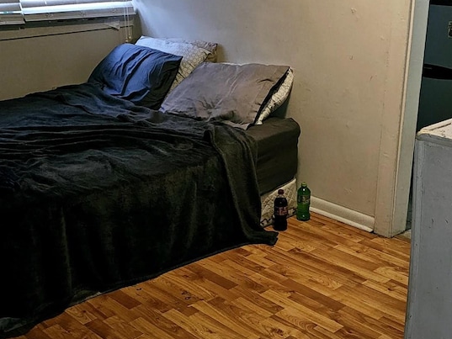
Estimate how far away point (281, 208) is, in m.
3.533
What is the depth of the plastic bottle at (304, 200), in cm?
367.0
